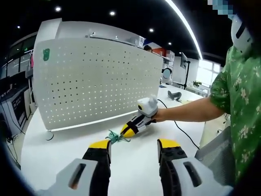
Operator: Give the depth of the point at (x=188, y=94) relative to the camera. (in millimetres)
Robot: approximately 1274 millimetres
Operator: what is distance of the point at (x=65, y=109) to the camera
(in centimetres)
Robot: approximately 26.7 centimetres
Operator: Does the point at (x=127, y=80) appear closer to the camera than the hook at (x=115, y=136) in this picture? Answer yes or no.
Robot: no
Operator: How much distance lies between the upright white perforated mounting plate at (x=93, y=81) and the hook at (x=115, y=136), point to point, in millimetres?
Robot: approximately 228 millimetres
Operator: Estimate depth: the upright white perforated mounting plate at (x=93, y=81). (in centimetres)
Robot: approximately 31.4 centimetres
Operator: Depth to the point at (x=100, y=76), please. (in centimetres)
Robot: approximately 32.2 centimetres
